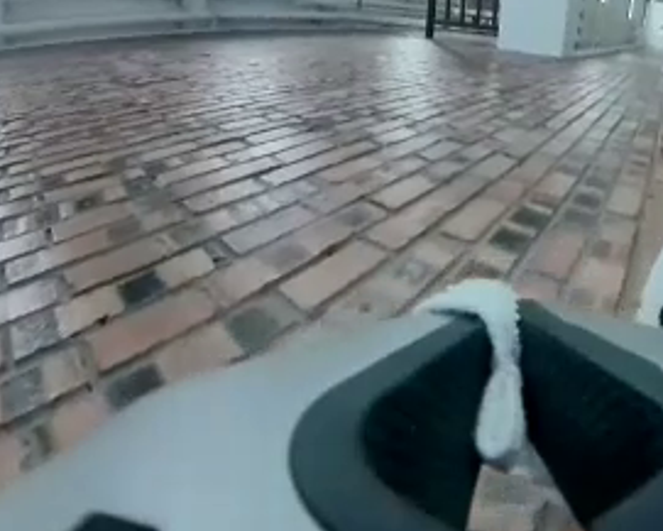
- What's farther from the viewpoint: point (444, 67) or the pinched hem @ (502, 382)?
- point (444, 67)
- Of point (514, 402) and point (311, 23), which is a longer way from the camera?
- point (311, 23)
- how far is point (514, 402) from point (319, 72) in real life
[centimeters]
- around 151.4 centimetres
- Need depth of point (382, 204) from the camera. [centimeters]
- around 52.6 centimetres
